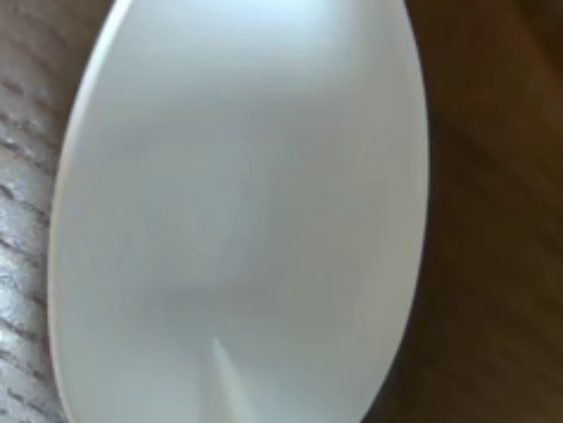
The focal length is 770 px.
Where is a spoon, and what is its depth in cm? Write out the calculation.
Position in the image: (238, 222)
Edges: (49, 283), (398, 341)
Apparent size = √((398 - 49)² + (341 - 283)²) = 354 px
Physical size ≈ 4.0 cm
Depth = focal length × physical size / apparent size = 770 × 4.0 / 354 = 8.7 cm
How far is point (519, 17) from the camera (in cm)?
7.8
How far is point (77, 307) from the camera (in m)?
0.086
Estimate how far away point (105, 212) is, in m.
0.083
